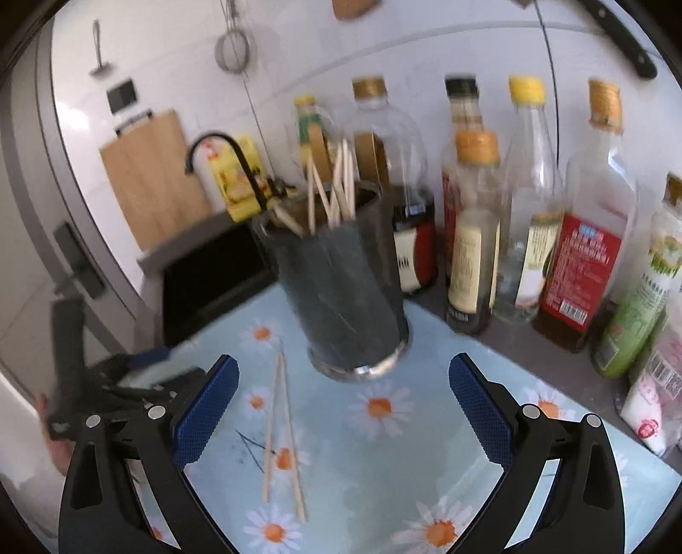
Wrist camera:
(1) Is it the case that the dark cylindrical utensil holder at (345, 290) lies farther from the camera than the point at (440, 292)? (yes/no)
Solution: No
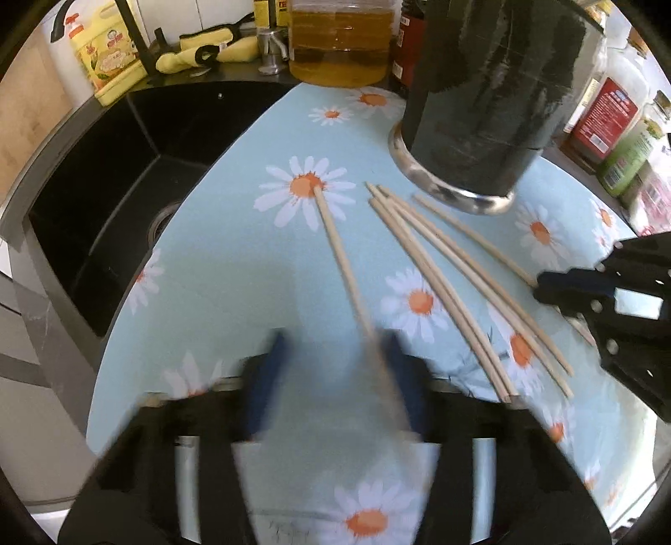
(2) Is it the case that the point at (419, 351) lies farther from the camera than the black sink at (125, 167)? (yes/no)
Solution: No
